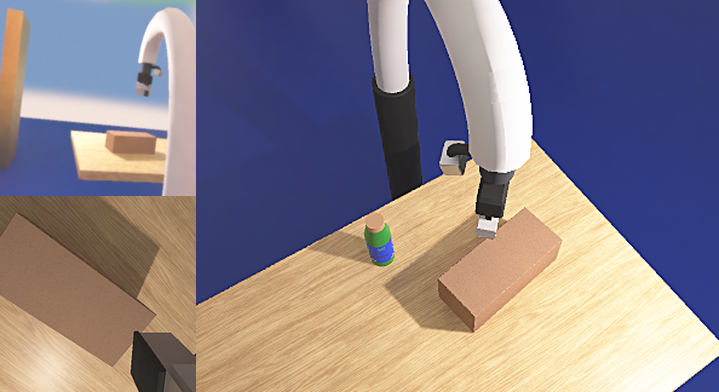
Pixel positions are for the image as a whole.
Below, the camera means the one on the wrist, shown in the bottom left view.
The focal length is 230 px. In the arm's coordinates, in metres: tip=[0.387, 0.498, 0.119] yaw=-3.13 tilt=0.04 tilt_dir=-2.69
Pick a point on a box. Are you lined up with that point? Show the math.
Box: at (62, 290)
Going straight down, the gripper lands at: (57, 277)
Gap right in the picture ≈ 0.006 m
Gap up in the picture ≈ -0.016 m
Picture right, in the arm's axes = (cos(yaw), sin(yaw)) = (cos(-3.13), sin(-3.13)) = (-1.000, -0.012)
Picture up, in the arm's axes = (-sin(yaw), cos(yaw)) = (0.012, -1.000)
Move = gap right × picture right + gap up × picture up = 0.006 × (-1.000, -0.012) + (-0.016) × (0.012, -1.000) = (-0.006, 0.016) m
New position = tip + move = (0.387, 0.498) + (-0.006, 0.016) = (0.381, 0.514) m
Distance to move = √((-0.006)² + 0.016²) = 0.017 m
Lined up (within 0.02 m)? 0.017 < 0.02, so yes
